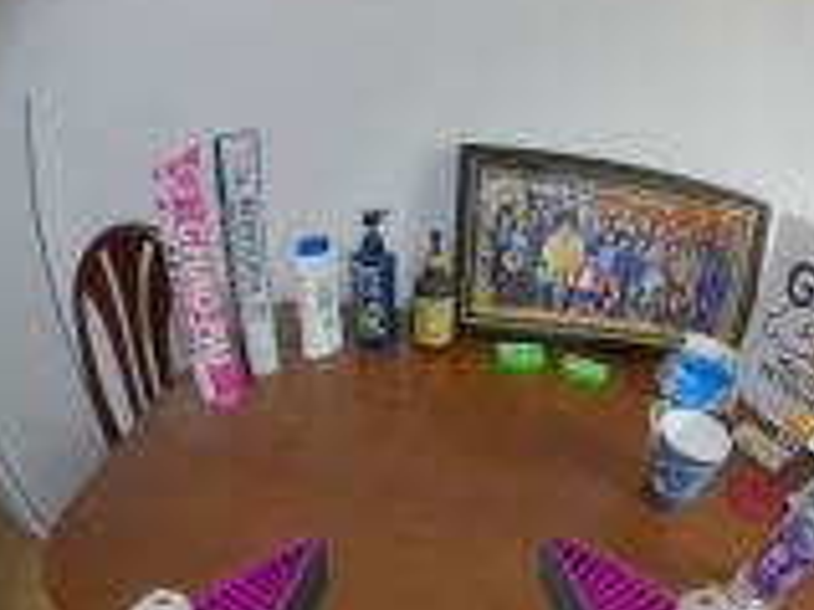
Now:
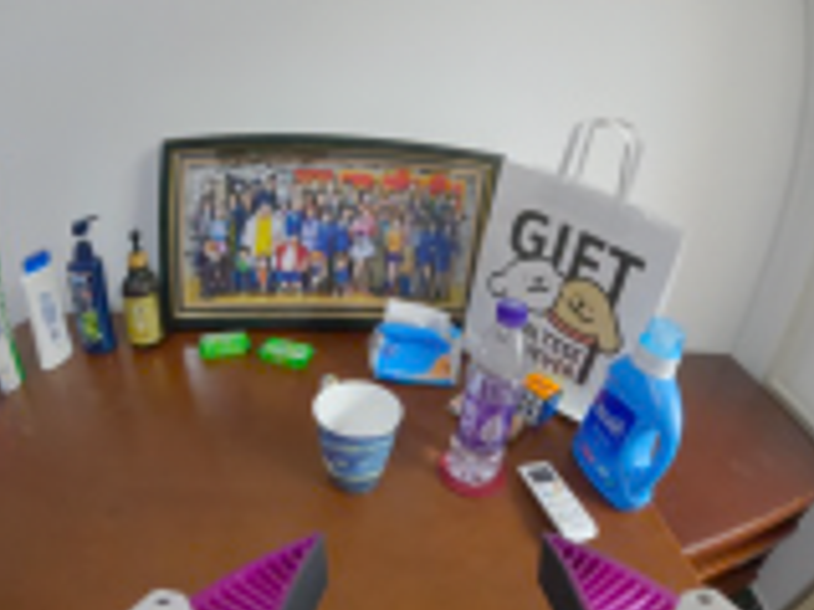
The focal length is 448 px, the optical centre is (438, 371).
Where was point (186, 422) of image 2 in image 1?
[499, 429]
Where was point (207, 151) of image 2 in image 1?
[505, 162]
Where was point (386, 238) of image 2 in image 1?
[673, 269]
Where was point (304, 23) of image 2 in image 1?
[591, 48]
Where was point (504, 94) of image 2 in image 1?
[764, 143]
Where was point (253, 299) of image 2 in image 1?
[545, 313]
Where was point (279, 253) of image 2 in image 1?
[576, 272]
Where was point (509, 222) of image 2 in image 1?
[785, 270]
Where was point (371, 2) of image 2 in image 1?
[649, 37]
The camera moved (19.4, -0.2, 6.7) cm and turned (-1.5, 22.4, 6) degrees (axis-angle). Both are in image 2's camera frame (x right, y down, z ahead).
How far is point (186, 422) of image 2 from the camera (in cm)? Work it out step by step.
Same point in image 1: (499, 429)
Lens distortion: too large to triangulate
Estimated depth ≈ 53.9 cm
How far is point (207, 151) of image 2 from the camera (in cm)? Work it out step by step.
Same point in image 1: (505, 162)
Lens distortion: too large to triangulate
Estimated depth ≈ 60.1 cm
